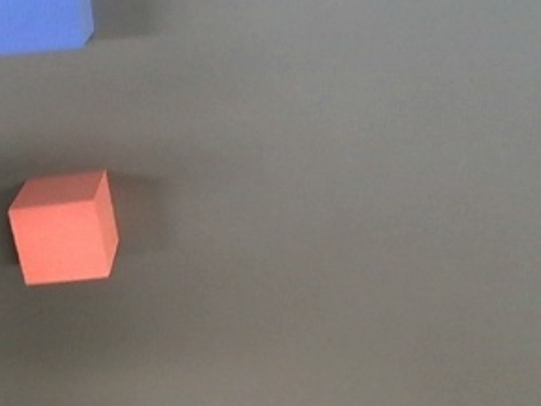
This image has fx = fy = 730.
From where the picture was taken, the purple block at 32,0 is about 42.2 cm away.
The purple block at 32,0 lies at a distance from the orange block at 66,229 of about 15.5 cm.
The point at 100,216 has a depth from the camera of 49.7 cm.
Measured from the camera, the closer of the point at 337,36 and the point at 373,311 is the point at 337,36.
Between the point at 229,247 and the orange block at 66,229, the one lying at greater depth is the point at 229,247.
